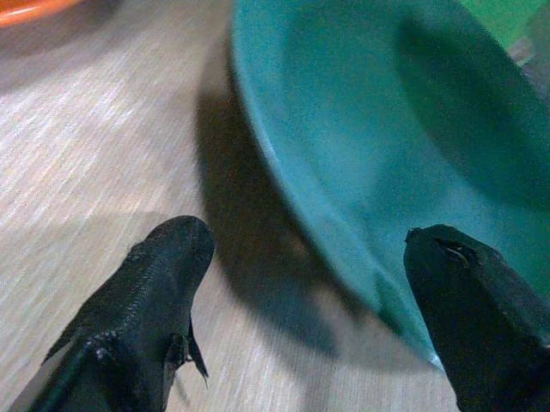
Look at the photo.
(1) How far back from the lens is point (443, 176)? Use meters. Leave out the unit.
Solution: 0.191
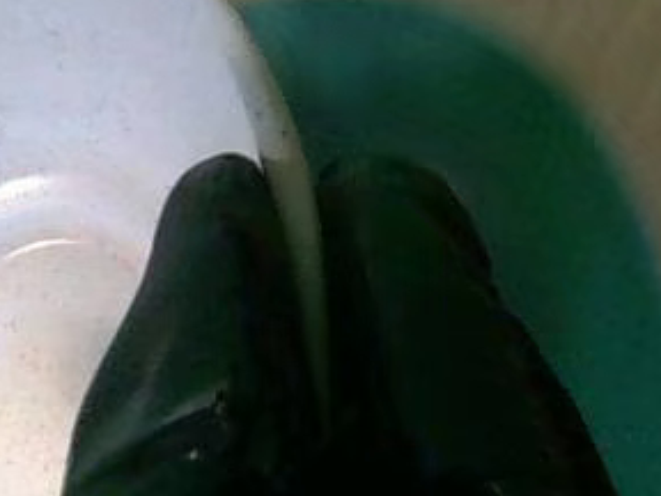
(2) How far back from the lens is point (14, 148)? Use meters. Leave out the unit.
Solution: 0.156
